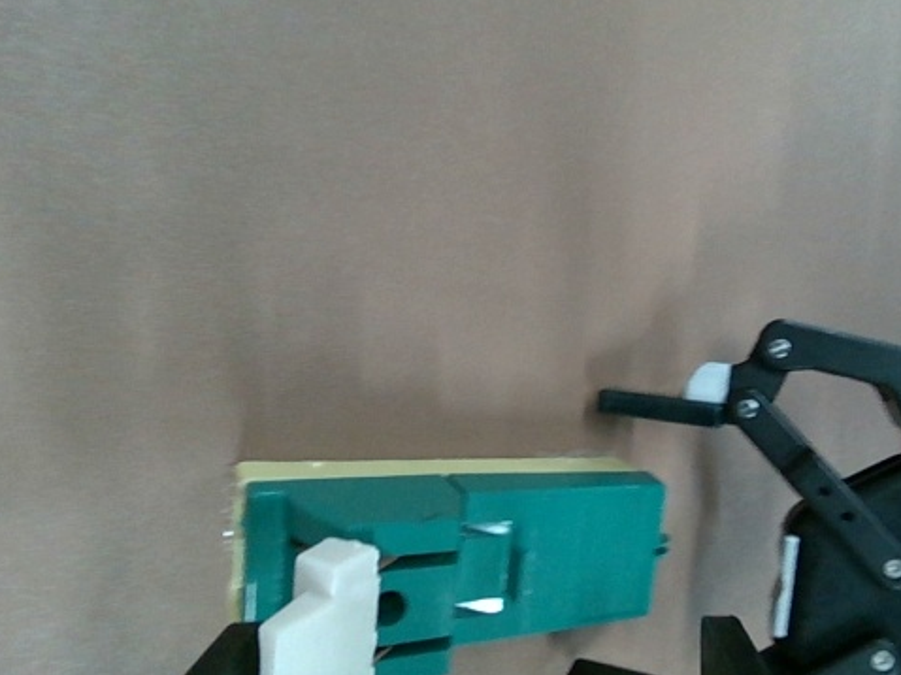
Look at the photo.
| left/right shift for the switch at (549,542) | 1.5 centimetres right |
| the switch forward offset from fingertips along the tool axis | 4.0 centimetres |
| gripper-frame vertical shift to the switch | 0.6 centimetres up |
